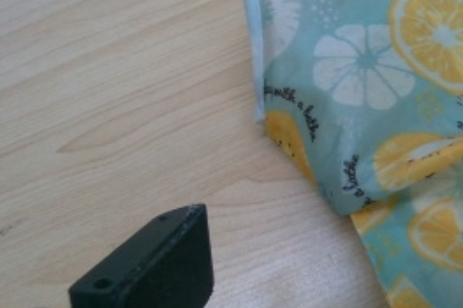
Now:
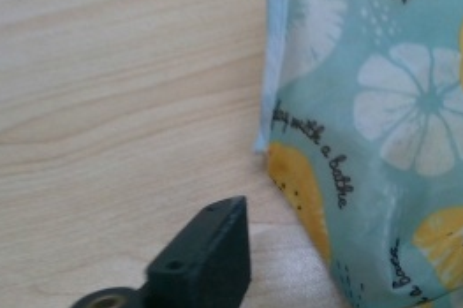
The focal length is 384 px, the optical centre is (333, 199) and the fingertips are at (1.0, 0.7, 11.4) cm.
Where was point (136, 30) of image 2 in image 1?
[155, 55]
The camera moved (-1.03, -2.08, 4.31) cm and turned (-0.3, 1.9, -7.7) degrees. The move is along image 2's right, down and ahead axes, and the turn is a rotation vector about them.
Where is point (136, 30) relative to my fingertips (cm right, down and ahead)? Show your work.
Same point in image 1: (155, 55)
Lens distortion: small
With the camera's turn undone = (155, 55) rotated by (0.3, -1.9, 7.7) degrees = (160, 27)
Disparity in x = 160 − 136 = 24 px
Pixels from centre = 160 − 333 = -173 px
Depth = (focal length × move right − pixels from centre × move ahead) / disparity = (384 × (-1.03) − (-173) × 4.31) / 24 = (-395.52 − (-745.63)) / 24 = 350.11 / 24 = 14.6 cm
Right of the camera = (x − centre x) × depth / focal length = (136 − 333) × 14.6 / 384 = -7.5 cm
Down from the camera = (y − centre y) × depth / focal length = (30 − 199) × 14.6 / 384 = -6.4 cm
From the fingertips = (right, down, depth) − fingertips = (-7.5, -6.4, 14.6) − (1.0, 0.7, 11.4) = (-8.5, -7.1, 3.2) cm
If I closed now, would that point be between the fingertips? no
